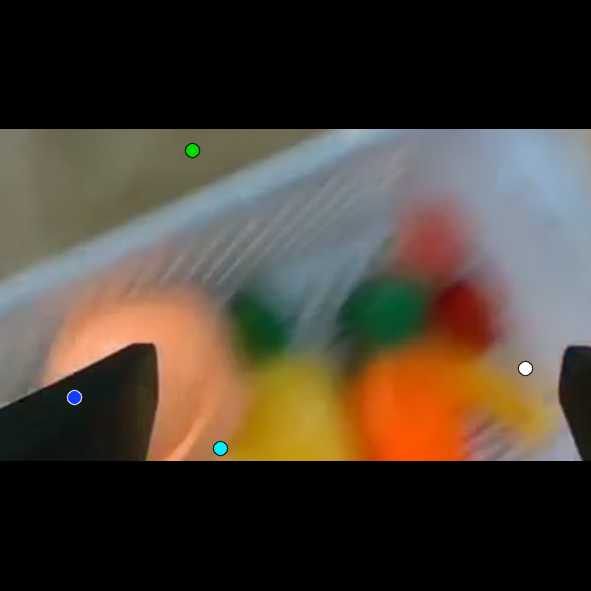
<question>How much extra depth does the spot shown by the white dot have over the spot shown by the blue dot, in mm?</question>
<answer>139</answer>
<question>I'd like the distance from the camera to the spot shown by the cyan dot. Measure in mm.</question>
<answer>189</answer>
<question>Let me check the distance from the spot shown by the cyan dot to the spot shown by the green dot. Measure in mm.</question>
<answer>104</answer>
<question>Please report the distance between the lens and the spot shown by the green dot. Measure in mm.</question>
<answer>219</answer>
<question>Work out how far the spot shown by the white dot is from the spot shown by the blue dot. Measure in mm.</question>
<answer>179</answer>
